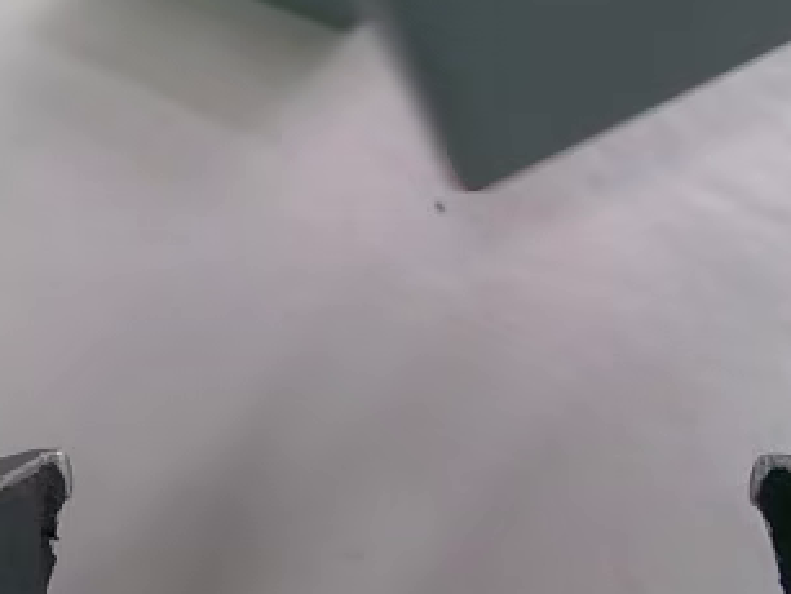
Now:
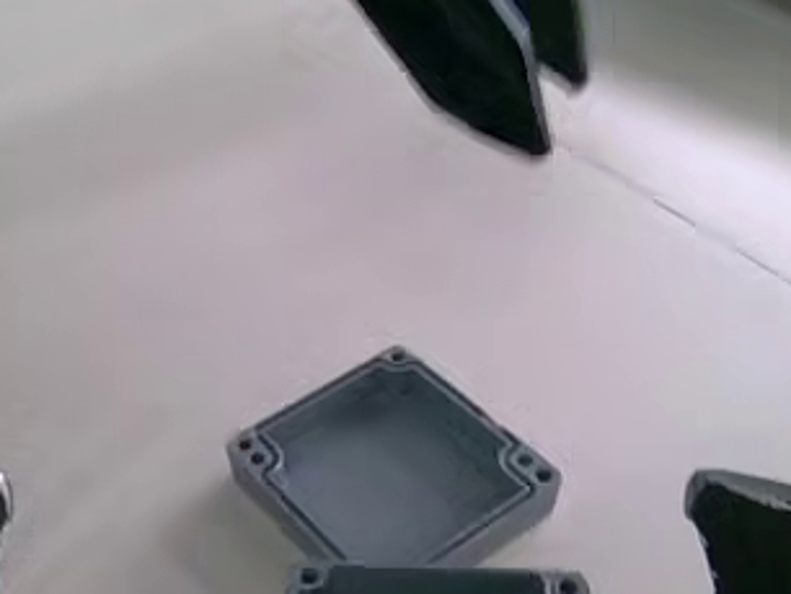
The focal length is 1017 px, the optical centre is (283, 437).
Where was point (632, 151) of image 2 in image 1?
out of view
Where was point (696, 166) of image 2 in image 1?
out of view
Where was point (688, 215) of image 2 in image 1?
out of view
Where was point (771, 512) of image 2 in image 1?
on the gripper
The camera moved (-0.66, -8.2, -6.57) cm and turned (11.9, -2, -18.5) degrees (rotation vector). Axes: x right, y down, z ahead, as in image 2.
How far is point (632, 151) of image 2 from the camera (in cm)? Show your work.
Match in image 1: out of view, so can't triangulate
Depth ≈ 42.7 cm
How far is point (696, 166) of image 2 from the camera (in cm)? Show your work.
Match in image 1: out of view, so can't triangulate
Depth ≈ 41.5 cm
